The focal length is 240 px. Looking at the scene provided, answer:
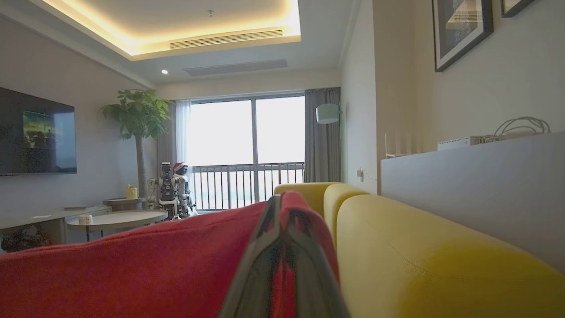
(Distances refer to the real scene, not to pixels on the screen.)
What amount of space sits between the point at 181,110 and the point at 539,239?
14.292 feet

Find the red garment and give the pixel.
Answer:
[118,278]

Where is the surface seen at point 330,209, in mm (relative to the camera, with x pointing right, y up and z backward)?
(393, -419, -1926)

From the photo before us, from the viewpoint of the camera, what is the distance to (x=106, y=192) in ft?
9.578

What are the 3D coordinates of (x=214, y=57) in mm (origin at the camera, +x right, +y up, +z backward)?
(-917, 1371, -3342)

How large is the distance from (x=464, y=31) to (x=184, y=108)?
3909 mm

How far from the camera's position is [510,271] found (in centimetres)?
35.8

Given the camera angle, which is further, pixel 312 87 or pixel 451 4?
pixel 312 87

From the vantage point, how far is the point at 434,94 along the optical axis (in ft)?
4.715

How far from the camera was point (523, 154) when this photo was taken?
529 millimetres

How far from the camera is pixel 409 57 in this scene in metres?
1.713

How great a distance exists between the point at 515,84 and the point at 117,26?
3.719 m

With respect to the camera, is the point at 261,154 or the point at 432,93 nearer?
the point at 432,93

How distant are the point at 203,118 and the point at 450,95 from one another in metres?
3.740

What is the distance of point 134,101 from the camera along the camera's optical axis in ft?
10.400

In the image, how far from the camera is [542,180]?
47.5 cm

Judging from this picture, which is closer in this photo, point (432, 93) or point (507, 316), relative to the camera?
point (507, 316)

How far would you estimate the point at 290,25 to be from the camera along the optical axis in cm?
308.0
